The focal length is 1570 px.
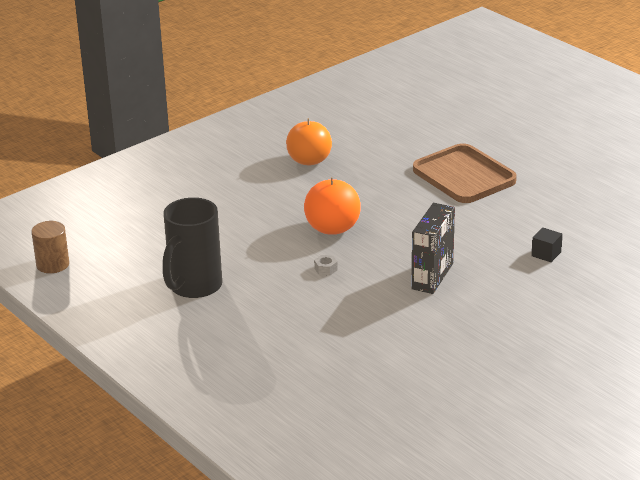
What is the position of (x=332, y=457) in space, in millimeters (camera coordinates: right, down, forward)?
(13, 234, 1691)

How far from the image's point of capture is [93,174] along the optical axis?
220.9 cm

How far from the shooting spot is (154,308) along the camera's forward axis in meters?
1.932

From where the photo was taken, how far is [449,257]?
6.487 ft

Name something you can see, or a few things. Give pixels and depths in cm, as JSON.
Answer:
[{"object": "box", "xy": [432, 248], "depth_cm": 190.8}, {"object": "mug", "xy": [192, 248], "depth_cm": 190.9}]

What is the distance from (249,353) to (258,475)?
21.6 centimetres

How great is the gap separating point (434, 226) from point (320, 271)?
0.538 feet

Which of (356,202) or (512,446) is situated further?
(356,202)

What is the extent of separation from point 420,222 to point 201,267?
0.898ft

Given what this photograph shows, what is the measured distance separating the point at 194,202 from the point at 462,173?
0.427 meters

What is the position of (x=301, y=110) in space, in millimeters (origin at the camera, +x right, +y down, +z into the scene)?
(-28, -194, 2356)

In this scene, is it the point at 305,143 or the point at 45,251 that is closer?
the point at 45,251

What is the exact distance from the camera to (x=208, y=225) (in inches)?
74.89

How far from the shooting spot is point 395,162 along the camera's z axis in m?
2.219

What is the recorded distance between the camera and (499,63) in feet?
8.113

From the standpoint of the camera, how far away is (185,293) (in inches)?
76.67

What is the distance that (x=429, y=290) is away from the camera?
194.3 centimetres

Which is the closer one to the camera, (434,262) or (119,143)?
(434,262)
